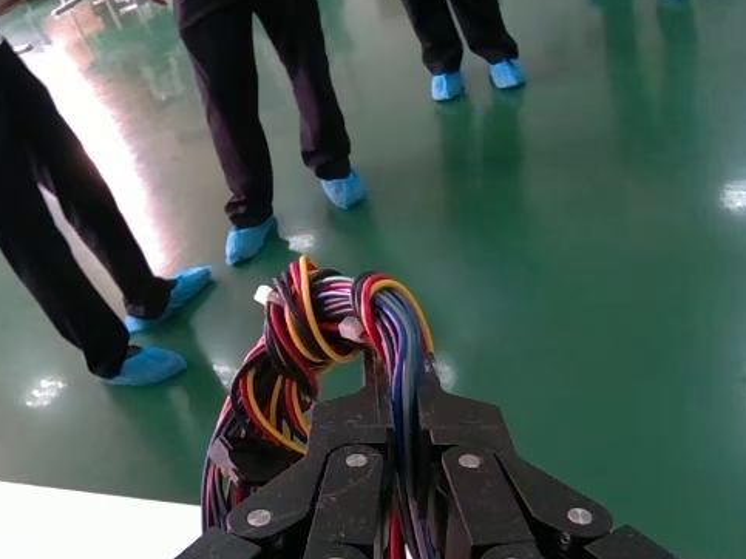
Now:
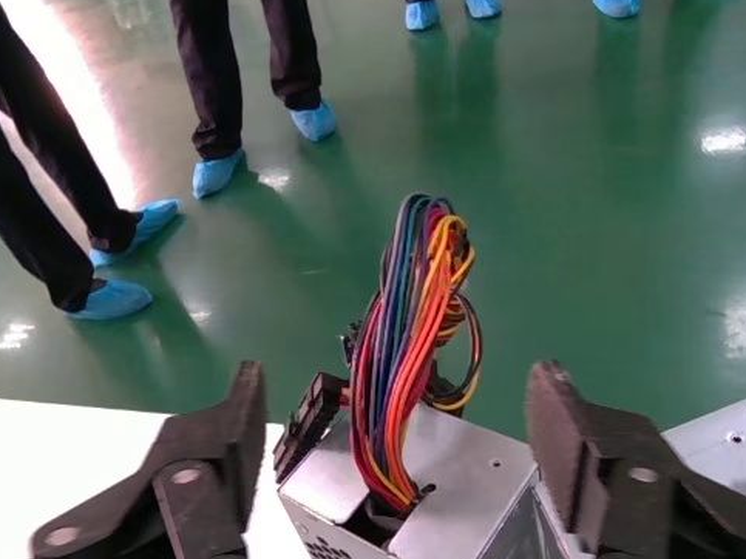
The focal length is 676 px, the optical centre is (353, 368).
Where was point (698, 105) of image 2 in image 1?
[721, 169]
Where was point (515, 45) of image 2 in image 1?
[539, 114]
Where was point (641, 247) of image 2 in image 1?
[675, 313]
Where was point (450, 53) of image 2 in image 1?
[475, 122]
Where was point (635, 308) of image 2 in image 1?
[671, 375]
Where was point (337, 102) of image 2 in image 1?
[366, 170]
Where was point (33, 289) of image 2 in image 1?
[70, 353]
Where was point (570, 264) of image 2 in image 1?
[603, 330]
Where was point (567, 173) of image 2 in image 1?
[596, 239]
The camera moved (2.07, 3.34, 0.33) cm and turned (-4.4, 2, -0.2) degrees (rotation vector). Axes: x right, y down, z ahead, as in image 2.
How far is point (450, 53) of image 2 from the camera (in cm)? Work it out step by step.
In image 1: (475, 122)
Lens distortion: small
Corrected for the turn = (475, 122) rotated by (4.4, -2, 0.2) degrees = (455, 63)
Shift in y = 63 - 53 = 10 px
Pixels from centre = 63 - 368 = -305 px
Depth = (focal length × move down - pixels from centre × move ahead) / shift = (676 × 3.34 - (-305) × 0.33) / 10 = (2257.84 - (-100.65)) / 10 = 2358.49 / 10 = 235.8 cm
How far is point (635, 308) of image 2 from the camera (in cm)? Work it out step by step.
In image 1: (671, 375)
Lens distortion: small
Corrected for the turn = (671, 375) rotated by (4.4, -2, 0.2) degrees = (643, 324)
Shift in y = 324 - 308 = 16 px
Pixels from centre = 324 - 368 = -44 px
Depth = (focal length × move down - pixels from centre × move ahead) / shift = (676 × 3.34 - (-44) × 0.33) / 16 = (2257.84 - (-14.52)) / 16 = 2272.36 / 16 = 142.0 cm
